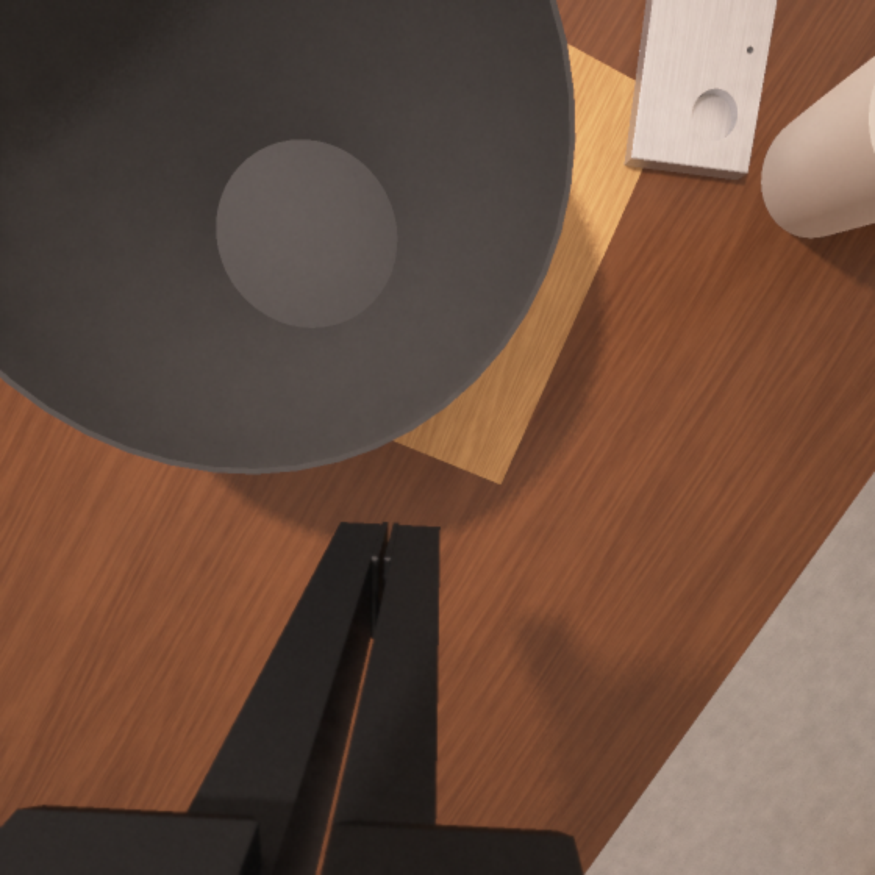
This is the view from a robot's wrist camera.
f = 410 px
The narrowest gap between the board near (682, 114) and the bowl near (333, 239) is 101 millimeters.
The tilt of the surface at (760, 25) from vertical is 90 degrees.
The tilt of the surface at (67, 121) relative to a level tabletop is 57 degrees.
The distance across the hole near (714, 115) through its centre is 28 millimeters.
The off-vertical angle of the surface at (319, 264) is 90 degrees.
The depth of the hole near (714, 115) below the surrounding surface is 5 millimeters.
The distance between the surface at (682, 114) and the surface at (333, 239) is 213 millimeters.
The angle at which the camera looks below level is 82 degrees.
